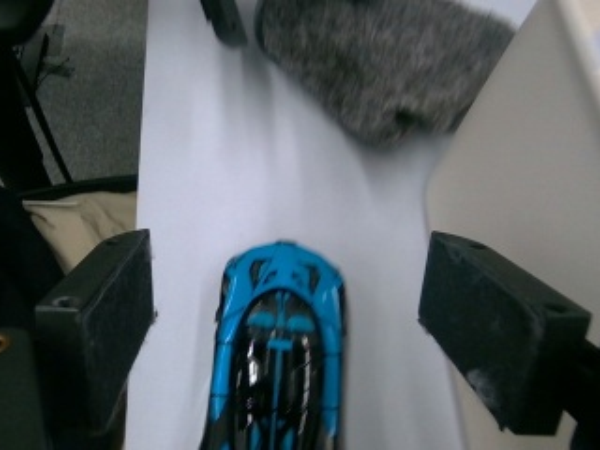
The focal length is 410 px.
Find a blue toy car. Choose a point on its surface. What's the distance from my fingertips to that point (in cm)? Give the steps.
Where the fingertips would meet: pixel (278, 256), depth: about 11.2 cm
Blue toy car: pixel (280, 366), depth: about 19.2 cm
Ahead = object depth - fingertip depth = 19.2 - 11.2 = 8.0 cm
Right of the fingertips: about 0.7 cm
Down from the fingertips: about 5.8 cm
Total distance = sqrt(ahead^2 + right^2 + down^2) = sqrt(8.0^2 + 0.7^2 + 5.8^2) = 9.9 cm
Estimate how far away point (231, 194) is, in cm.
26.8
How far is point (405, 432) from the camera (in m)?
0.202
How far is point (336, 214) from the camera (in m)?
0.258
